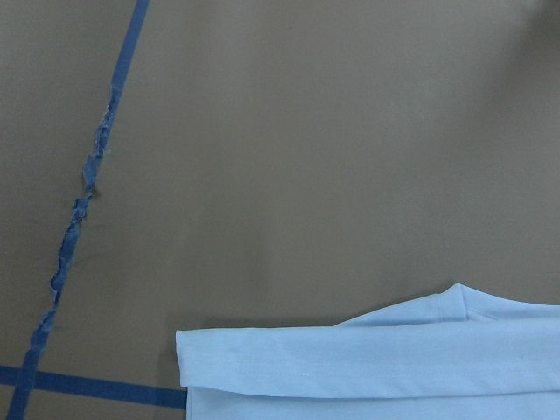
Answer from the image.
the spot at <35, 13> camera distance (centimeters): 31.5
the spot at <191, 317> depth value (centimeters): 25.8
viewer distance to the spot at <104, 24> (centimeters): 31.8
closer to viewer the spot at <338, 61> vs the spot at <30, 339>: spot at <30, 339>
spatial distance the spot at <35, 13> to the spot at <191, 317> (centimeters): 26.5
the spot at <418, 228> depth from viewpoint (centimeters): 29.3
